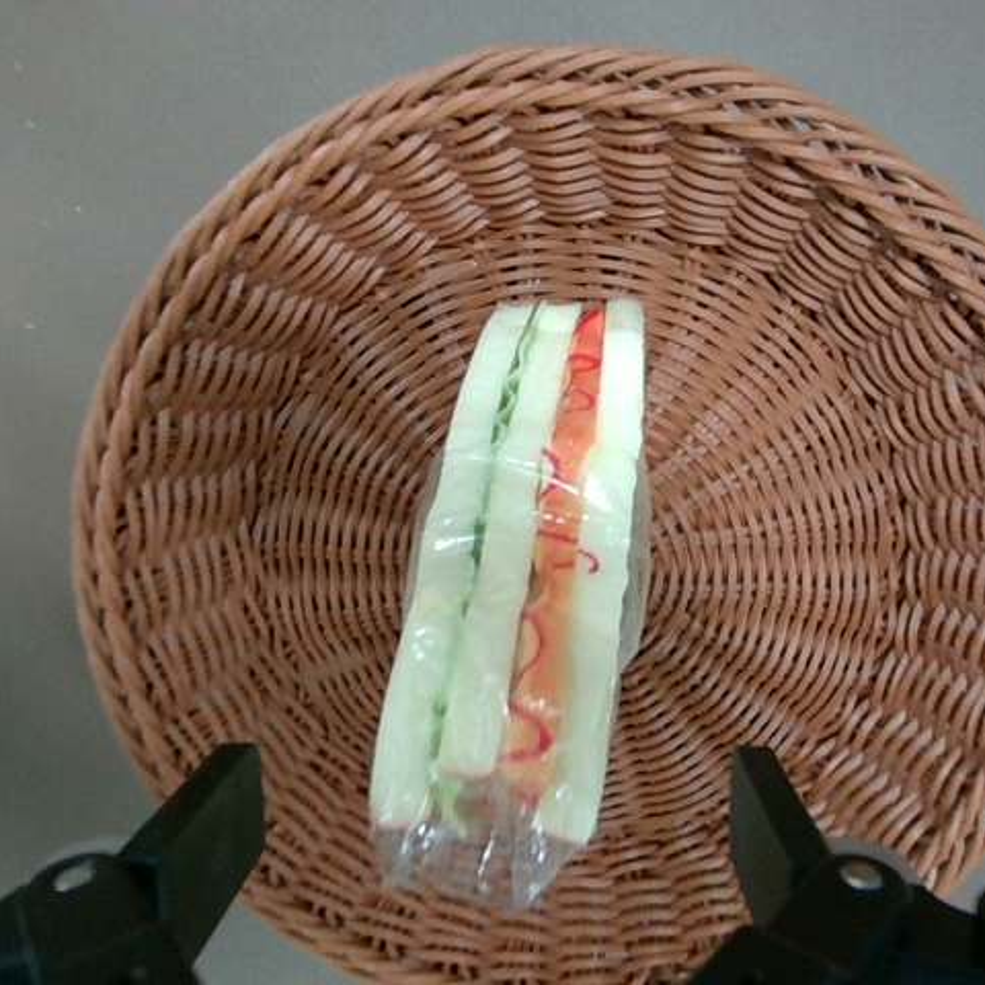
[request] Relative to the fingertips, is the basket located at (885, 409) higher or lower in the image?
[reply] higher
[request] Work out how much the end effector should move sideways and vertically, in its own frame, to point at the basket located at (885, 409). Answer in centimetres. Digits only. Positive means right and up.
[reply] 11.6, 6.6
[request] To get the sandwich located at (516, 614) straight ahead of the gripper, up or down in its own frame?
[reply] up
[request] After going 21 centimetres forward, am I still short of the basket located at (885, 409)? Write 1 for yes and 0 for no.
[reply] 0
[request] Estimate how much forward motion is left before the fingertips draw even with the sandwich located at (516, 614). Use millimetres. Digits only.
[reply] 16
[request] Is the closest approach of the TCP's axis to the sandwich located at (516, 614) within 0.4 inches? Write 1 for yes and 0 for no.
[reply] 0
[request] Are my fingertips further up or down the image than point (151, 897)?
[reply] up
